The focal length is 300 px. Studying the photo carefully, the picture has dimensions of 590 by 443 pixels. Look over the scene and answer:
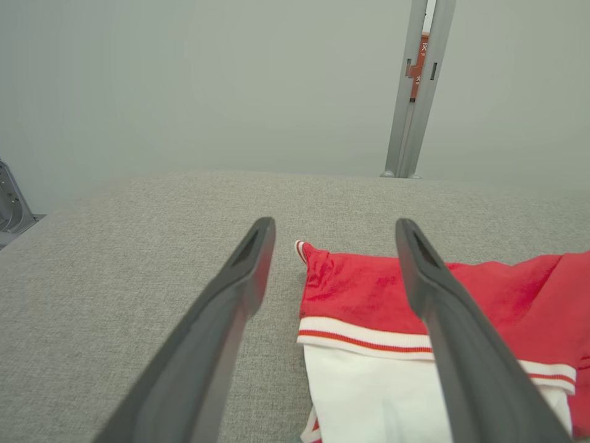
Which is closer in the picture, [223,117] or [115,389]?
[115,389]

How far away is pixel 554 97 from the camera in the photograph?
610 mm

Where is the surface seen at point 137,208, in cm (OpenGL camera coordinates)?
(-18.1, 1.6, -36.5)

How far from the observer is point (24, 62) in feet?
2.201

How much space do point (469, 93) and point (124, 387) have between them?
0.764m

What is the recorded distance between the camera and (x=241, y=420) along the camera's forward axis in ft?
0.583

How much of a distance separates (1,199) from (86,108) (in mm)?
380

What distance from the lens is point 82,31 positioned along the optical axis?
0.632 m

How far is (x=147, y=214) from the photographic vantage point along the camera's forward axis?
1.162 ft

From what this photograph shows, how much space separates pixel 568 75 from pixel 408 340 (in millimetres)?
769

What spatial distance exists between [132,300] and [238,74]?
0.562 m

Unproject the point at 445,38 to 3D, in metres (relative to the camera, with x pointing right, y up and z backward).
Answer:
(0.310, 0.379, -0.575)

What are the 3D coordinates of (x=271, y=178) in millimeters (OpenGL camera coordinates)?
(-34, 63, -438)

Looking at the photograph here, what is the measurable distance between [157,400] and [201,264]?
0.230 meters

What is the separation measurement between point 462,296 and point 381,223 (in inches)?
10.24

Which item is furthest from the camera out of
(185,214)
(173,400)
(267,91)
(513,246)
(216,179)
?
(267,91)

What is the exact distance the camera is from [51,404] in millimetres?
188

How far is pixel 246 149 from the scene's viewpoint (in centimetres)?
75.3

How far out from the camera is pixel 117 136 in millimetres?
755

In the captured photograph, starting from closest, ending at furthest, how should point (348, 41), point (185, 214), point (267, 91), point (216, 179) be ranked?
point (185, 214), point (216, 179), point (348, 41), point (267, 91)

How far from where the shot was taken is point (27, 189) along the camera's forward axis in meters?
0.856

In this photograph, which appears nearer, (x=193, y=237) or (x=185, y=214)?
(x=193, y=237)
